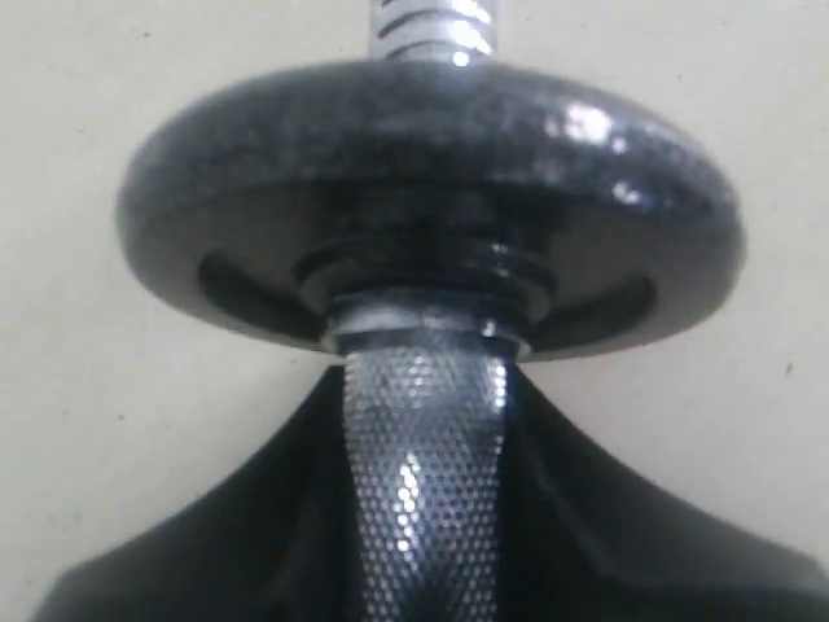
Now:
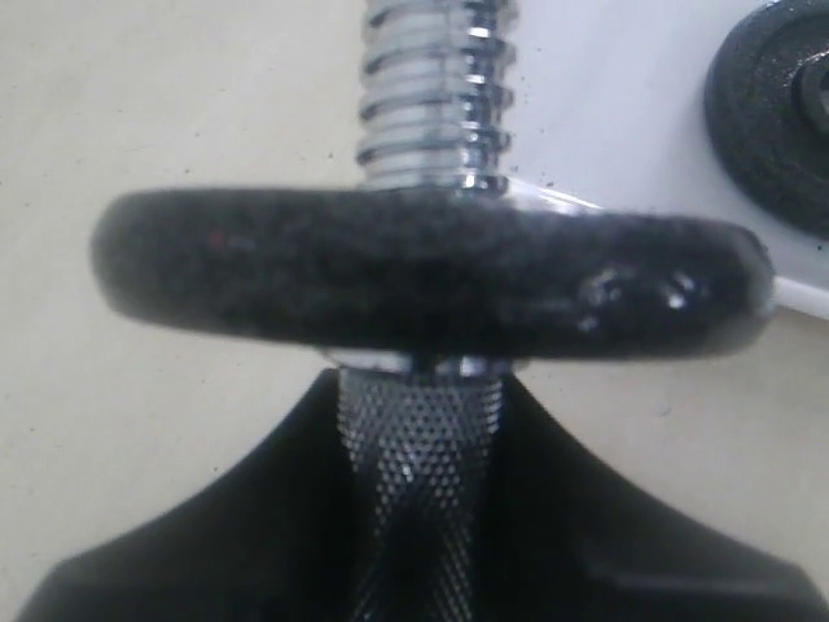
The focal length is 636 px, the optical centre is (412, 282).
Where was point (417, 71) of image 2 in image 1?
moved
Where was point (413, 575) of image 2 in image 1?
moved
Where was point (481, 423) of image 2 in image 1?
moved
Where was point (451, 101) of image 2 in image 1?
moved
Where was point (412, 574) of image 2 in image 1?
moved
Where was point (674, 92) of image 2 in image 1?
out of view
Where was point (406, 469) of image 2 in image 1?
moved
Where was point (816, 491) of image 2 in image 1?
out of view
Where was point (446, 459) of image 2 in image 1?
moved
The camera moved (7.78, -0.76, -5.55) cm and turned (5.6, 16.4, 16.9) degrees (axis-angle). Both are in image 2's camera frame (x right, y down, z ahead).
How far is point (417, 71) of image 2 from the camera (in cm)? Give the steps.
Match in image 1: it moved, so can't triangulate
Depth by eye ≈ 8.7 cm
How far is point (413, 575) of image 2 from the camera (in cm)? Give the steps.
Match in image 1: it moved, so can't triangulate
Depth by eye ≈ 8.8 cm
